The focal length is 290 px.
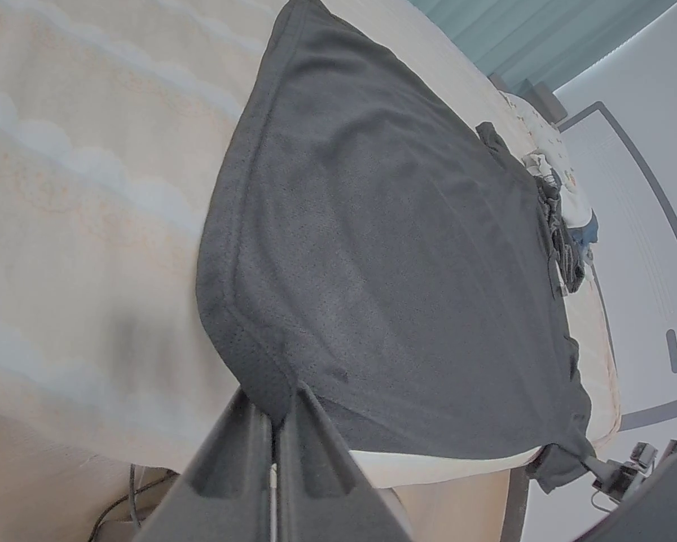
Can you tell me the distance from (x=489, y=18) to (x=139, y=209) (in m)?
1.906

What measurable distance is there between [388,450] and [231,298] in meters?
0.117

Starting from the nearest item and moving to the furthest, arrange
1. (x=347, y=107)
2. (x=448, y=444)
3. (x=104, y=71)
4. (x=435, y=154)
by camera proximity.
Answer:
(x=104, y=71) < (x=448, y=444) < (x=347, y=107) < (x=435, y=154)

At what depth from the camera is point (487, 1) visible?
1087 mm

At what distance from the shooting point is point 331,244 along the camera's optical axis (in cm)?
15.6

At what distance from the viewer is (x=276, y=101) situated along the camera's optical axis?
0.161m

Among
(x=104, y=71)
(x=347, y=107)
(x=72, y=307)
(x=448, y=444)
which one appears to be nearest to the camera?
(x=72, y=307)

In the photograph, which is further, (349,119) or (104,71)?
(349,119)

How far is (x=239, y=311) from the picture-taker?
0.109 meters

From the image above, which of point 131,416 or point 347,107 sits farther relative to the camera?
point 347,107

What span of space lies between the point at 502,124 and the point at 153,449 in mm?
1038

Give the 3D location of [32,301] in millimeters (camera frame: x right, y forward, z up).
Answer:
(-98, 64, -14)

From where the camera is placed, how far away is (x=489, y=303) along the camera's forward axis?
26.4 centimetres

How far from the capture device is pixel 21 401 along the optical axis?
0.196ft

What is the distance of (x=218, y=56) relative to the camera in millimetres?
147

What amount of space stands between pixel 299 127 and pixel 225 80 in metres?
0.055

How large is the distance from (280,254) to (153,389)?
0.251 feet

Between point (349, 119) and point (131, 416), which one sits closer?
point (131, 416)

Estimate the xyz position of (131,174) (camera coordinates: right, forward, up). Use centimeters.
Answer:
(-8.3, 9.6, 3.8)

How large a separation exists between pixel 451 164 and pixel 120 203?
0.308 m

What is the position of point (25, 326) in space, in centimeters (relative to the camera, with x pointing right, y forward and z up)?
(-9.8, 6.1, -2.2)

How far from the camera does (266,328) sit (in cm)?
11.5

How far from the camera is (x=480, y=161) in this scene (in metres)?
0.396
